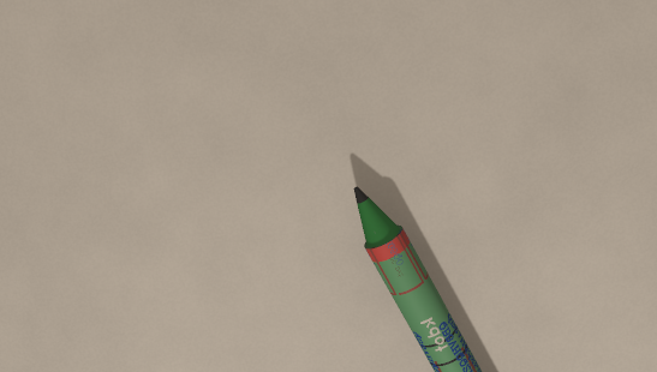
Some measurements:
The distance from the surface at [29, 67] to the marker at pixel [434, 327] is 135 mm.
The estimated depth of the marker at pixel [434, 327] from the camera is 217 mm.
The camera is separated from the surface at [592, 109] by 218 mm.
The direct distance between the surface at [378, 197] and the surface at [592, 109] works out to 64 mm.
